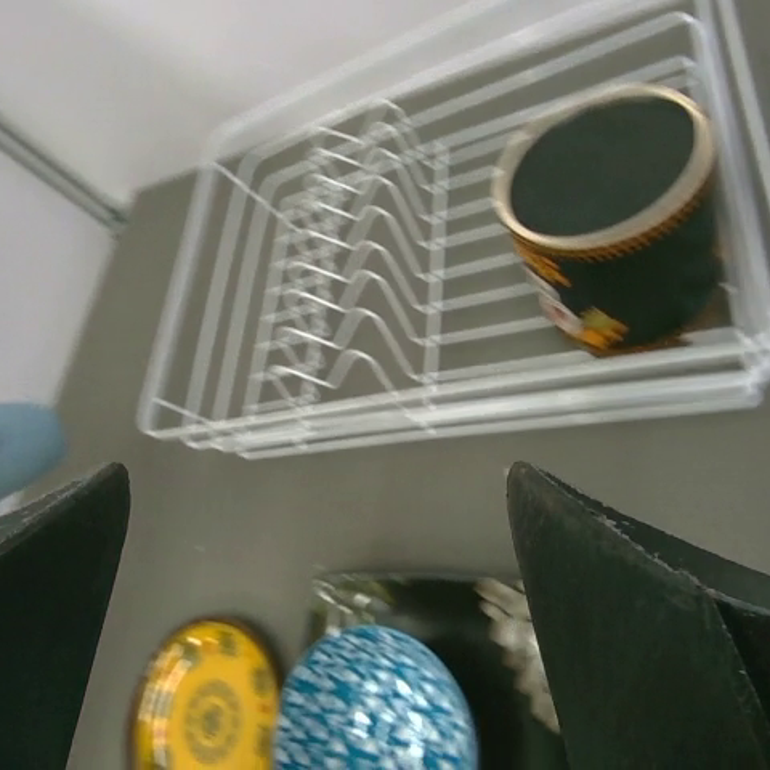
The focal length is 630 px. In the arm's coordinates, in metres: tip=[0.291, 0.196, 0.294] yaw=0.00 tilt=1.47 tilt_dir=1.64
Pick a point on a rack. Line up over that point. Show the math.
Rack: at (353, 305)
Where the gripper would land: (599, 654)
Offset right in the picture ≈ -0.138 m
Offset up in the picture ≈ 0.300 m
Picture right, in the arm's axes = (cos(yaw), sin(yaw)) = (cos(0.00), sin(0.00)) = (1.000, 0.000)
Picture up, in the arm's axes = (-sin(yaw), cos(yaw)) = (0.000, 1.000)
Move = offset right · picture right + offset up · picture up = -0.138 · (1.000, 0.000) + 0.300 · (0.000, 1.000) = (-0.138, 0.300) m
Goal = tip + move = (0.291, 0.196) + (-0.138, 0.300) = (0.153, 0.496) m
Length of the move = √((-0.138)² + 0.300²) = 0.330 m
Lined up before the move (within 0.02 m)? 0.330 ≥ 0.02, so no
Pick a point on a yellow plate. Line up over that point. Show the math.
Yellow plate: at (210, 697)
Where the gripper would land: (599, 654)
Offset right in the picture ≈ -0.282 m
Offset up in the picture ≈ -0.002 m
Picture right, in the arm's axes = (cos(yaw), sin(yaw)) = (cos(0.00), sin(0.00)) = (1.000, 0.000)
Picture up, in the arm's axes = (-sin(yaw), cos(yaw)) = (0.000, 1.000)
Move = offset right · picture right + offset up · picture up = -0.282 · (1.000, 0.000) + (-0.002) · (0.000, 1.000) = (-0.282, -0.002) m
Goal = tip + move = (0.291, 0.196) + (-0.282, -0.002) = (0.009, 0.194) m
Length of the move = √((-0.282)² + (-0.002)²) = 0.282 m
Lined up before the move (within 0.02 m)? 0.282 ≥ 0.02, so no
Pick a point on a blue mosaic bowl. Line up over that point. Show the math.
Blue mosaic bowl: at (371, 698)
Where the gripper would land: (599, 654)
Offset right in the picture ≈ -0.111 m
Offset up in the picture ≈ -0.020 m
Picture right, in the arm's axes = (cos(yaw), sin(yaw)) = (cos(0.00), sin(0.00)) = (1.000, 0.000)
Picture up, in the arm's axes = (-sin(yaw), cos(yaw)) = (0.000, 1.000)
Move = offset right · picture right + offset up · picture up = -0.111 · (1.000, 0.000) + (-0.020) · (0.000, 1.000) = (-0.111, -0.020) m
Goal = tip + move = (0.291, 0.196) + (-0.111, -0.020) = (0.180, 0.176) m
Length of the move = √((-0.111)² + (-0.020)²) = 0.113 m
Lined up before the move (within 0.02 m)? 0.113 ≥ 0.02, so no
